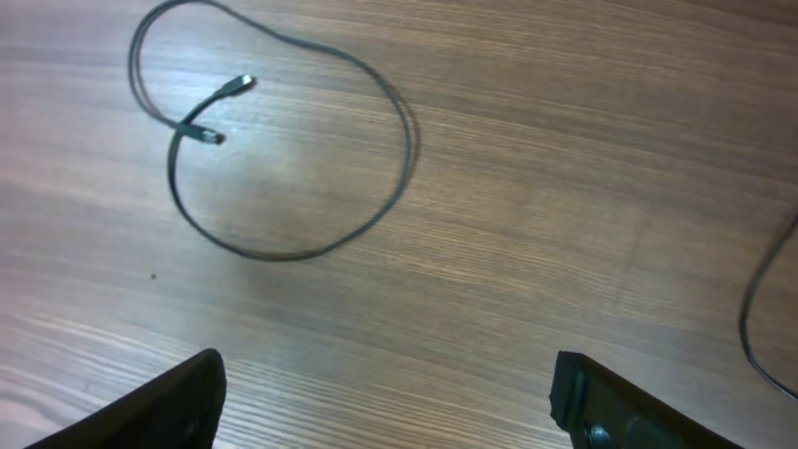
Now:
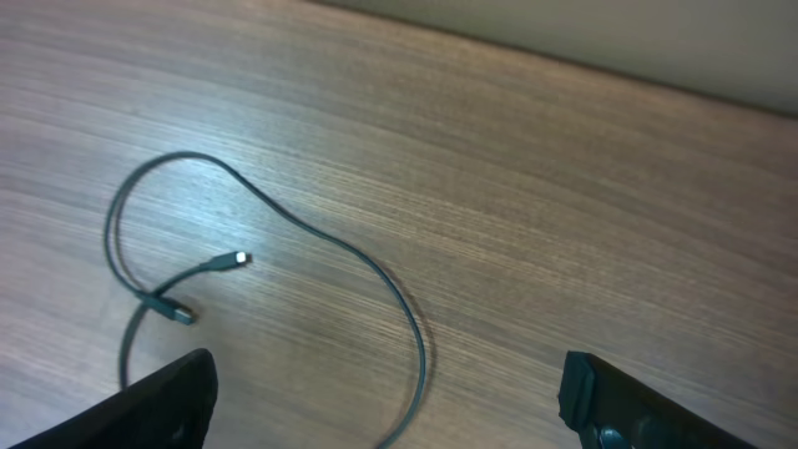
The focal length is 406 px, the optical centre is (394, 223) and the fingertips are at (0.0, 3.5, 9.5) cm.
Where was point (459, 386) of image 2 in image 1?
[441, 152]
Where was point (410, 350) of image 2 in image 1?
[397, 130]
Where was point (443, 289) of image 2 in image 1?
[417, 76]
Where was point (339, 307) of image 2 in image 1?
[335, 106]
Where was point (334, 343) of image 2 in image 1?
[336, 136]
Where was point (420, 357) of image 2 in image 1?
[406, 135]
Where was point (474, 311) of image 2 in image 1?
[445, 89]
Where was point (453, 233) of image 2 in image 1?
[420, 26]
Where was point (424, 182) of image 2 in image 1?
out of view
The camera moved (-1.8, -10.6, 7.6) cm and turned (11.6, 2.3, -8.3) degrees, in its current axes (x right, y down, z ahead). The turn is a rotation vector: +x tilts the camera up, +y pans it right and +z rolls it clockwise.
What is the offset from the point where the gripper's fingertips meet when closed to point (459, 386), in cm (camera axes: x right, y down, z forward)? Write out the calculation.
Same point in image 1: (441, 152)
Lens distortion: small
Without the rotation = (441, 152) rotated by (-11.6, -2.3, 8.3) degrees = (428, 241)
Disparity in y = 241 - 386 = -145 px
Pixels from centre = 241 - 223 = 18 px
Depth = (focal length * move down - pixels from centre * move ahead) / disparity = (406 * (-10.6) - 18 * 7.6) / (-145) = (-4303.6 - 136.8) / (-145) = -4440.4 / (-145) = 30.6 cm
Right of the camera = (x - centre x) * depth / focal length = (459 - 394) * 30.6 / 406 = 4.9 cm
Down from the camera = (y - centre y) * depth / focal length = (386 - 223) * 30.6 / 406 = 12.3 cm
From the fingertips = (right, down, depth) - fingertips = (4.9, 12.3, 30.6) - (0.0, 3.5, 9.5) = (4.9, 8.8, 21.1) cm
Would closing now pinch that exact spot? no
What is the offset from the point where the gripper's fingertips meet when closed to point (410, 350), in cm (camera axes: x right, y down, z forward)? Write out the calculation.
Same point in image 1: (397, 130)
Lens distortion: small
Without the rotation = (397, 130) rotated by (-11.6, -2.3, 8.3) degrees = (388, 214)
Disparity in y = 214 - 350 = -136 px
Pixels from centre = 214 - 223 = -9 px
Depth = (focal length * move down - pixels from centre * move ahead) / disparity = (406 * (-10.6) - (-9) * 7.6) / (-136) = (-4303.6 - (-68.4)) / (-136) = -4235.2 / (-136) = 31.1 cm
Right of the camera = (x - centre x) * depth / focal length = (410 - 394) * 31.1 / 406 = 1.2 cm
Down from the camera = (y - centre y) * depth / focal length = (350 - 223) * 31.1 / 406 = 9.7 cm
From the fingertips = (right, down, depth) - fingertips = (1.2, 9.7, 31.1) - (0.0, 3.5, 9.5) = (1.2, 6.2, 21.6) cm
Would closing now pinch that exact spot? no
